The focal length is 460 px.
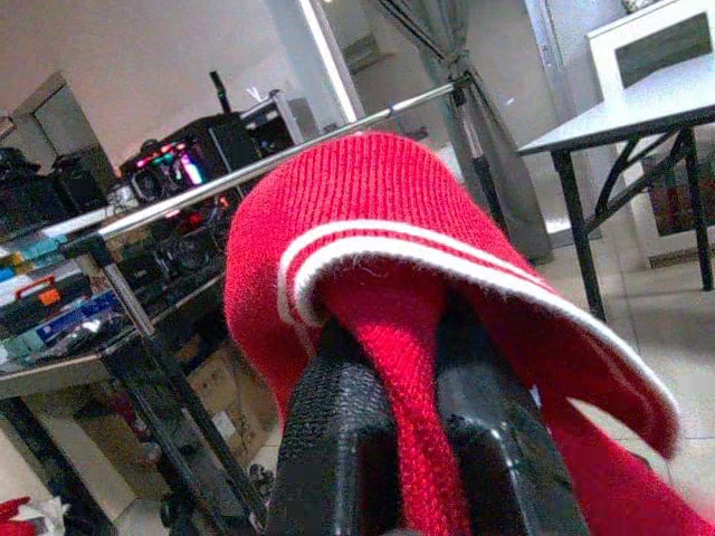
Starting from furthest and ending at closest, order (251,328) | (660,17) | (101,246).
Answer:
(660,17)
(101,246)
(251,328)

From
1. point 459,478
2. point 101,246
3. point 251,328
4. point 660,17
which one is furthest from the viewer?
point 660,17

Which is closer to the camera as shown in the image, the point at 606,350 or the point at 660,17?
the point at 606,350

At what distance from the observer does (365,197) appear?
0.073 metres

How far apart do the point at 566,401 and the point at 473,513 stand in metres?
0.043

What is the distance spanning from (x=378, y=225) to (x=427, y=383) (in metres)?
0.024

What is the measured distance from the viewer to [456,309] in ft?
0.239

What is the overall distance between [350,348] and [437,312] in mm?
15

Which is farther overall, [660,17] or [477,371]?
[660,17]

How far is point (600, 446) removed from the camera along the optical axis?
0.086 meters

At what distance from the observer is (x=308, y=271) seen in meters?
0.067

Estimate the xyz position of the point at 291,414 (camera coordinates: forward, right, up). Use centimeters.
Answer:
(6.2, -1.0, -2.0)

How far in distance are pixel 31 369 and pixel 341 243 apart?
1.275 metres

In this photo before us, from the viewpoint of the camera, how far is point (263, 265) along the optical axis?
0.250 feet

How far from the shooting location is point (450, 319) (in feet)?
0.234

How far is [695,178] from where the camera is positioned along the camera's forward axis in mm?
1201

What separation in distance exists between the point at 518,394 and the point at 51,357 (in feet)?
4.041

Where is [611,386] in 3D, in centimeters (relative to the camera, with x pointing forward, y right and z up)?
(7.9, 4.4, -2.1)

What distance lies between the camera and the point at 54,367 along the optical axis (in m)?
1.003

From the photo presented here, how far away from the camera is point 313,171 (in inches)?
3.24

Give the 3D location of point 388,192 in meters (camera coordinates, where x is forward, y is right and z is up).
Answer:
(0.075, 0.005, 0.013)

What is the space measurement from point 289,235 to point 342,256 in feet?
0.039

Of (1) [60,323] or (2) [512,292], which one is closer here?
(2) [512,292]
